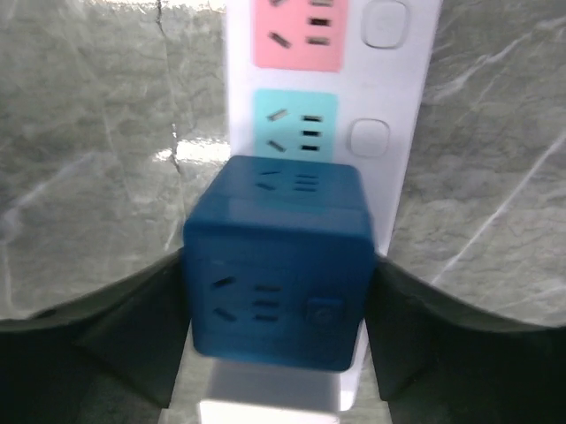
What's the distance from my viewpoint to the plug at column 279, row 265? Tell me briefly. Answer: The plug at column 279, row 265 lies at roughly 10.6 cm from the camera.
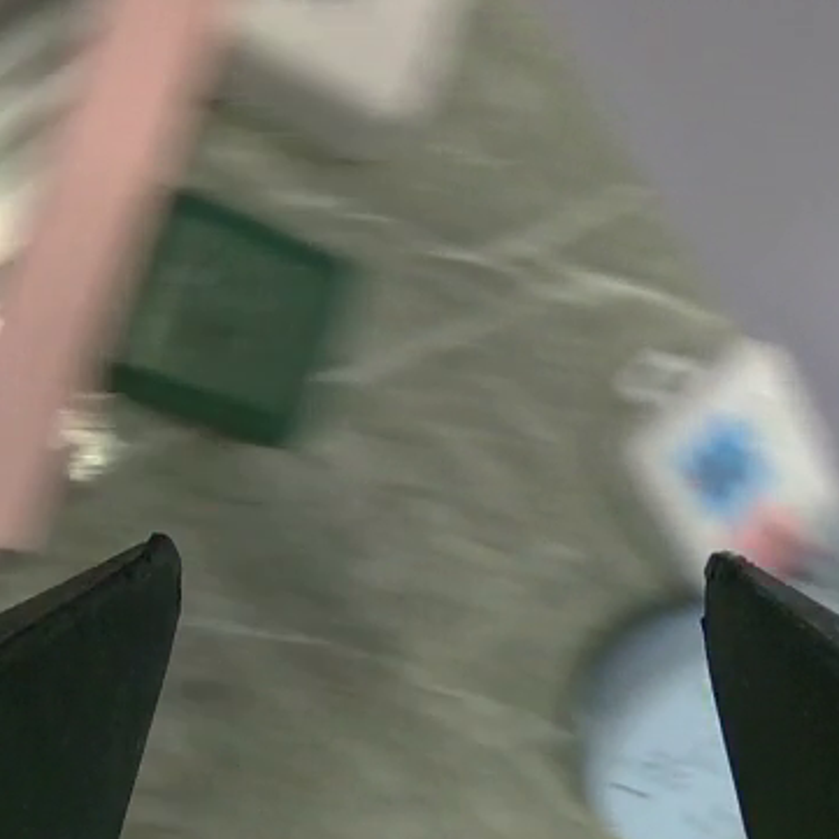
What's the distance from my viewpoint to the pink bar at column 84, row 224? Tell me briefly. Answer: The pink bar at column 84, row 224 lies at roughly 22.9 cm from the camera.
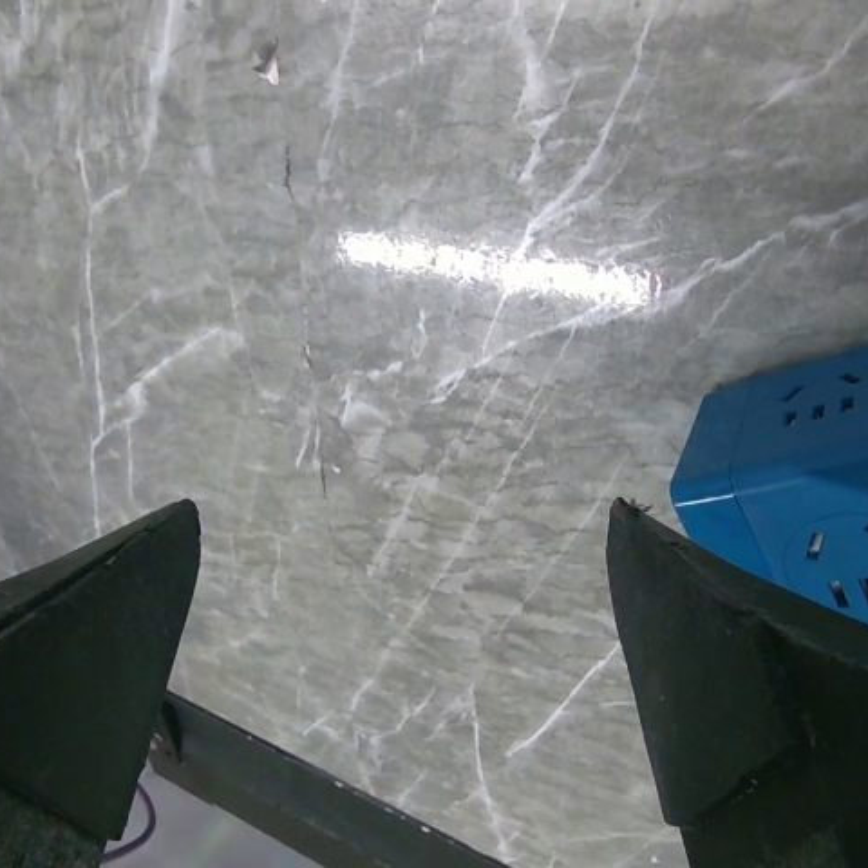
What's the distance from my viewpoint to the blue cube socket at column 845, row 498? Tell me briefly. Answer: The blue cube socket at column 845, row 498 lies at roughly 15.2 cm from the camera.
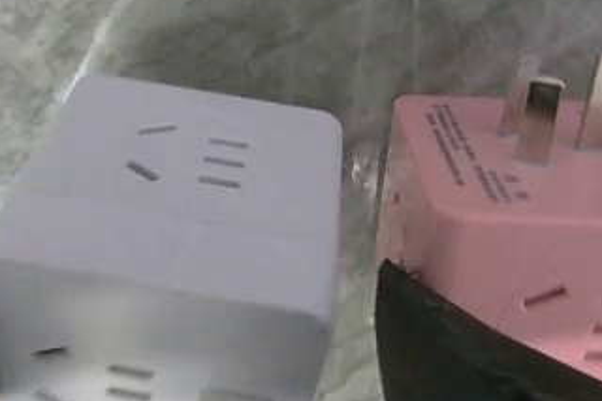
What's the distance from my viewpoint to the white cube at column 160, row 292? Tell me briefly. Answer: The white cube at column 160, row 292 lies at roughly 11.5 cm from the camera.
